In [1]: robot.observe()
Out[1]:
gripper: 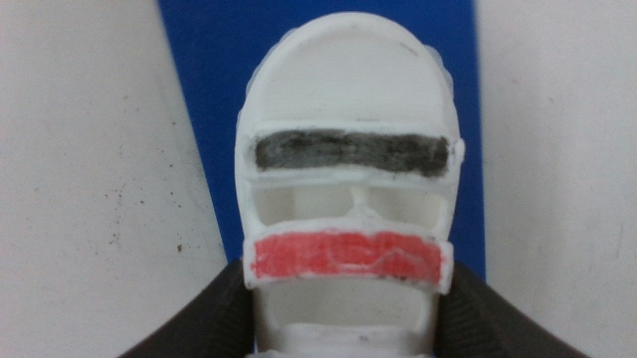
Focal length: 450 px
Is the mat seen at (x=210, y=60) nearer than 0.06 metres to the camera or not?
No

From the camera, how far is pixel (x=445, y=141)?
0.095 metres

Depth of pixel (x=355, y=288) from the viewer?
0.091 metres

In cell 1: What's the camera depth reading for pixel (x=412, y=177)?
0.094 metres

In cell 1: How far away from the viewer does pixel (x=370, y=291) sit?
0.092 metres

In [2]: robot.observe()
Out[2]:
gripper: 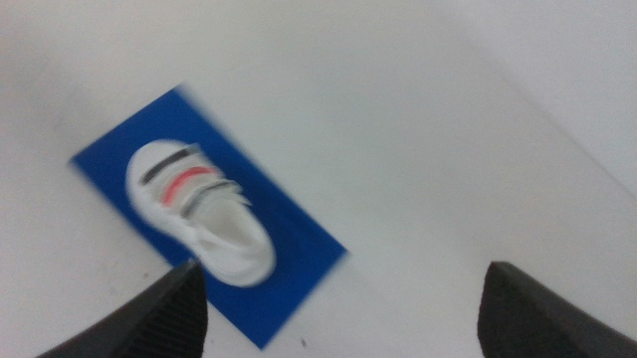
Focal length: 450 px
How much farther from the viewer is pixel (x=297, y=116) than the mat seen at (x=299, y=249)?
0.056 metres

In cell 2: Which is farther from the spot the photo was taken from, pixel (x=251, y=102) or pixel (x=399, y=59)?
Pixel (x=399, y=59)

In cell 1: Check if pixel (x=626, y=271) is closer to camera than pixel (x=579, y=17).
No

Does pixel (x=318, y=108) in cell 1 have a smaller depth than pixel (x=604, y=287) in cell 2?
Yes

